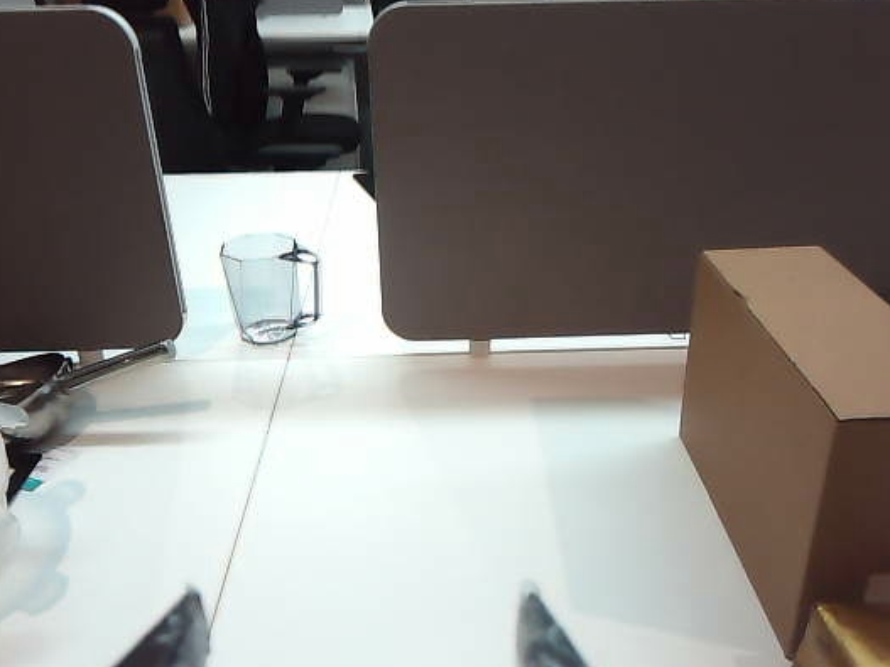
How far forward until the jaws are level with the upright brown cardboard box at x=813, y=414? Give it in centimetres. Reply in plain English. Moving straight along its axis, the tool tip reaches the level of the upright brown cardboard box at x=813, y=414 after 27.5 centimetres.
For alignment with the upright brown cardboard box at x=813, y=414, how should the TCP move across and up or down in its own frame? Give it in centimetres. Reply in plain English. To line the gripper up with the upright brown cardboard box at x=813, y=414 in its own frame, it should move 21.1 centimetres to the right and 17.0 centimetres down.
